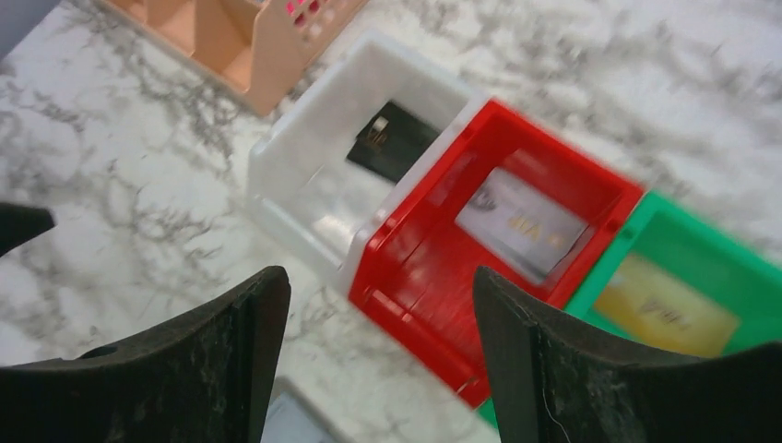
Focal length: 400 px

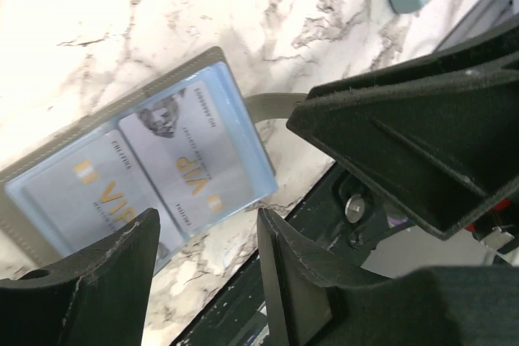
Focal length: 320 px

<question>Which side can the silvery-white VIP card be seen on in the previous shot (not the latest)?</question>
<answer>Right</answer>
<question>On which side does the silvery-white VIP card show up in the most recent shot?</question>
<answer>Left</answer>
